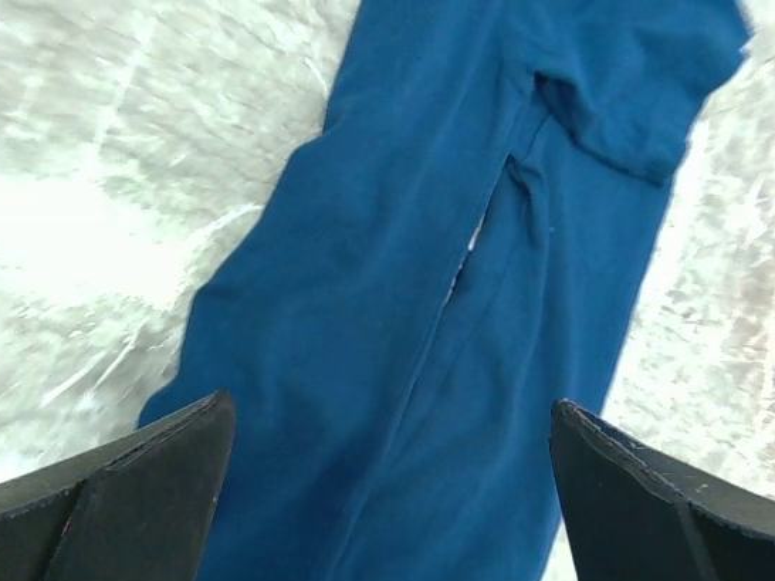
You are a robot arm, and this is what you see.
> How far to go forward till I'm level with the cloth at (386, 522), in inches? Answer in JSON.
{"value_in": 0.4}
